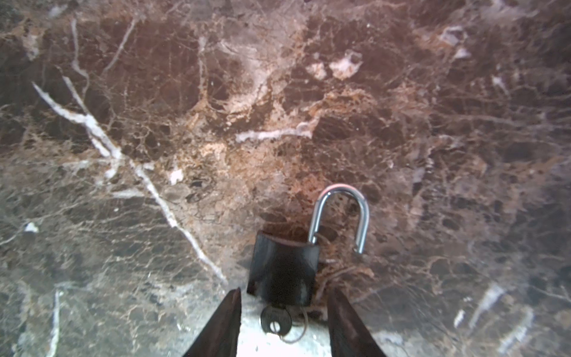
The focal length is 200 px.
**Question:** How far off is the dark padlock at <282, 268> from the fingertips in each gripper direction, in cm? A rough figure will do. Number only. Positive means right and down and forward.
**Answer:** (+0, -1, +1)

**Question:** Hey, is the hand aimed at the round-headed key at <276, 320> to within about 4 cm?
**Answer:** yes

